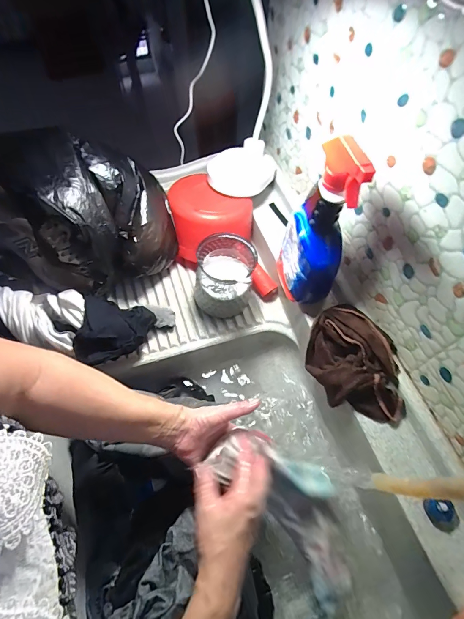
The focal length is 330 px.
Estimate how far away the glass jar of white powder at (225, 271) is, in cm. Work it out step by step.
Edges: (225, 233), (225, 319)
Real size ≈ 15.6 cm
Size in pixels = 319 - 233 = 86 px
Distance from the camera = focal length · real size / size in pixels = 330 · 15.6 / 86 = 59.9 cm
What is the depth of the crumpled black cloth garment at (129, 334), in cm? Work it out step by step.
Edges: (80, 327), (173, 327)
Real size ≈ 15.2 cm
Size in pixels = 173 - 80 = 93 px
Distance from the camera = focal length · real size / size in pixels = 330 · 15.2 / 93 = 53.9 cm
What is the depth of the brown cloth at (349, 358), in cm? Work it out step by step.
Edges: (323, 310), (397, 426)
Real size ≈ 21.3 cm
Size in pixels = √((397 - 323)² + (426 - 310)²) = 138 px
Distance from the camera = focal length · real size / size in pixels = 330 · 21.3 / 138 = 50.9 cm
